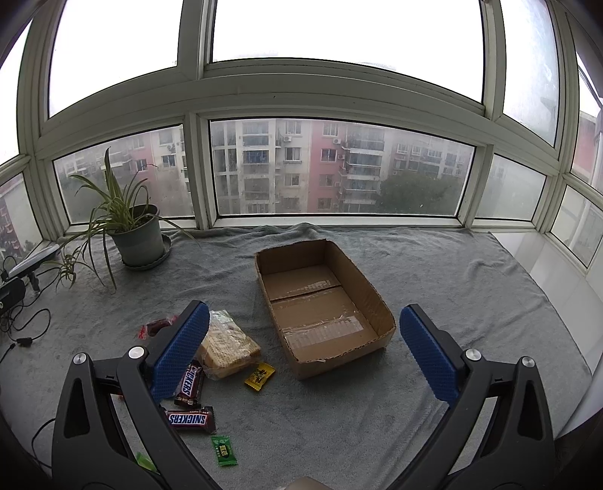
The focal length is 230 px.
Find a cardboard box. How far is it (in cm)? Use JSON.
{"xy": [329, 315], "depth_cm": 39.8}
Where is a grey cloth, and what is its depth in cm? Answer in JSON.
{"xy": [346, 427], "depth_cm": 22.9}
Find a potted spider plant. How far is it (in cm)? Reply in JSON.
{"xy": [132, 225], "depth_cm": 44.0}
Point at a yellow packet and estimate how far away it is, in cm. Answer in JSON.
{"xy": [262, 371], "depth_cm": 29.8}
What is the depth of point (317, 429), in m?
0.229
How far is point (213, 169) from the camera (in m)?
0.573
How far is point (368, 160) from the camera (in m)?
0.607
